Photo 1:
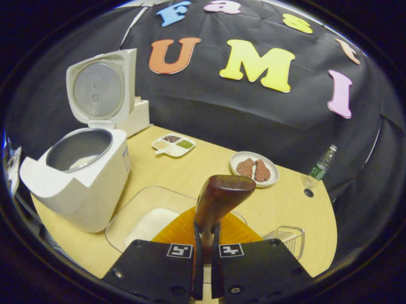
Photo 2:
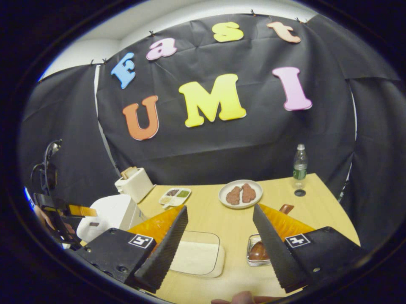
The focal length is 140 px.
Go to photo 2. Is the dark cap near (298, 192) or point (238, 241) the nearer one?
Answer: point (238, 241)
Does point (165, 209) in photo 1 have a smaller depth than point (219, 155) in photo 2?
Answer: yes
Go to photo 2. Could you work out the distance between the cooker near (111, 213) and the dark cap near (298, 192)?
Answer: 71.6 cm
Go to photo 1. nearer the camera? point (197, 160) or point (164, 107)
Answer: point (197, 160)
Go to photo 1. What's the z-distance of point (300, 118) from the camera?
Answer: 52.6 cm
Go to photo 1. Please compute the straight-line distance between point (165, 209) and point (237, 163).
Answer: 32.9 cm
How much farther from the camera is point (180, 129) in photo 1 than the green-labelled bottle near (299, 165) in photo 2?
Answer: 30.9 cm
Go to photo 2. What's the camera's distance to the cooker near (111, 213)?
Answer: 32.5 cm
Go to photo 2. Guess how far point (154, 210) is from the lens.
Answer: 58.5 cm
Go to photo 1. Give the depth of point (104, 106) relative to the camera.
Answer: 27.0 cm
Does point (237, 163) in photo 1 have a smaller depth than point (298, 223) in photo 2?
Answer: no
